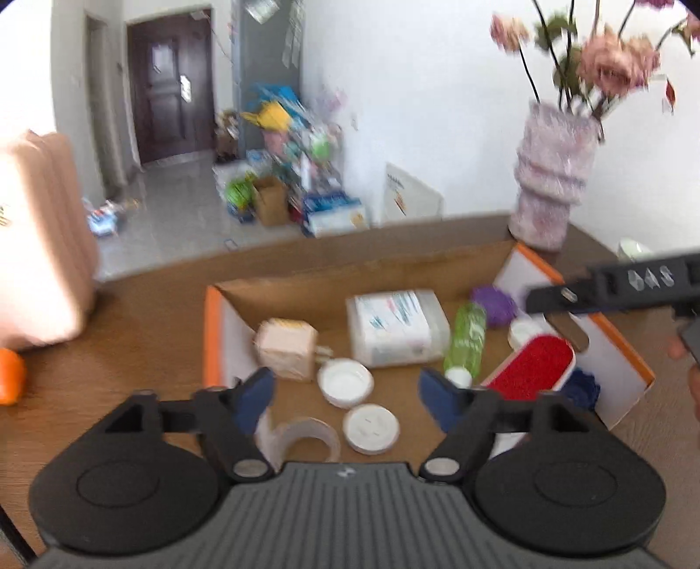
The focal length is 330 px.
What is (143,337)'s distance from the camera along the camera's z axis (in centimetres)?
29.5

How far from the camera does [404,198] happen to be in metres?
1.277

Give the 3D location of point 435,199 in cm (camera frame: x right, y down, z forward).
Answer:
(30.7, -32.5, 108.7)

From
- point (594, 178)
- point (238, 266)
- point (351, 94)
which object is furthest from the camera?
point (351, 94)

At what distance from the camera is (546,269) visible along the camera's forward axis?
29.6cm

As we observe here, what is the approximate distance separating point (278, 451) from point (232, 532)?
0.176 meters

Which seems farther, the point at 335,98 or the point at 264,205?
the point at 264,205

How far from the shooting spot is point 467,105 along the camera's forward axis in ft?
2.730

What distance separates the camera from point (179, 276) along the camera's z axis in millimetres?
381

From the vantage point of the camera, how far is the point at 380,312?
0.908ft

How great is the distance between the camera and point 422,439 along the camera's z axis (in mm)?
225

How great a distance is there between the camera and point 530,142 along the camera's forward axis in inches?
16.11

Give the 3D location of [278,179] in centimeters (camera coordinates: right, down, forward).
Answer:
(-47.4, -76.6, 208.9)

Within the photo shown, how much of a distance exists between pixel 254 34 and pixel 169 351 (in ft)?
8.874

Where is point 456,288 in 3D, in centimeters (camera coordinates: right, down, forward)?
(11.4, -0.5, 33.3)

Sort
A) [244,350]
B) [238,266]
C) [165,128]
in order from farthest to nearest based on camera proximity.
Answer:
[165,128] → [238,266] → [244,350]

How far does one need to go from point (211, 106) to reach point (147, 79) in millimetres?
984

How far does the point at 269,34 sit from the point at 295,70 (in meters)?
0.402

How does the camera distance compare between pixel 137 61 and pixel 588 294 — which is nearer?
pixel 588 294

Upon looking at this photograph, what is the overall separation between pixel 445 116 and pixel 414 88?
0.223 metres

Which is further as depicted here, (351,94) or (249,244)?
(249,244)

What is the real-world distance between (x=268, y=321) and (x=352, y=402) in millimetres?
106

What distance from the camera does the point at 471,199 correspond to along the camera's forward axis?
3.055 ft
